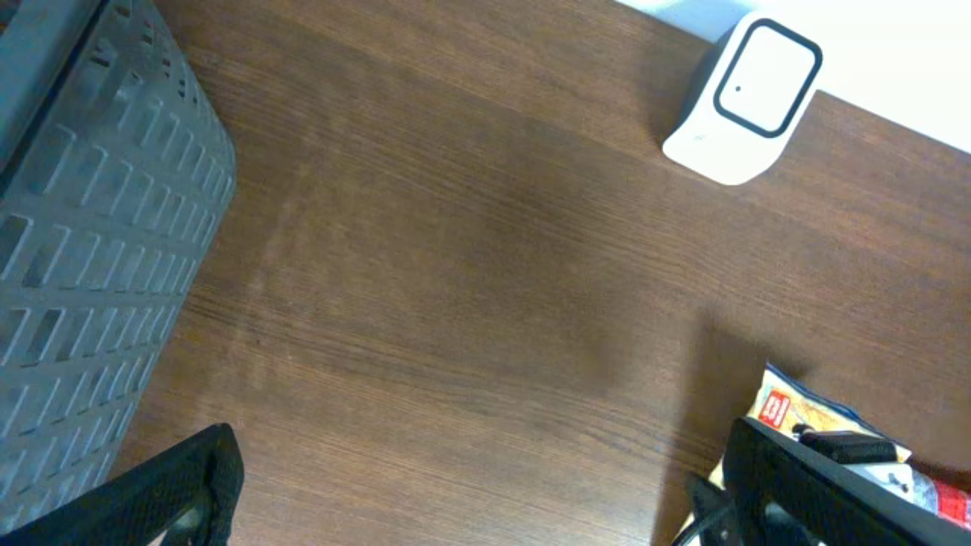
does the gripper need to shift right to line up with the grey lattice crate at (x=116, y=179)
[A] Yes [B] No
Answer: [B] No
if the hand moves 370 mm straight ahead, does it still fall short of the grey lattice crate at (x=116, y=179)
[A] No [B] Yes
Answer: [A] No
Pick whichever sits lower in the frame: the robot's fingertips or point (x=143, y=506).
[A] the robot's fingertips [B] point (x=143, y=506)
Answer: [B] point (x=143, y=506)
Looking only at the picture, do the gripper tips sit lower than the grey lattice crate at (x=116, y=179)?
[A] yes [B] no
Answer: [A] yes
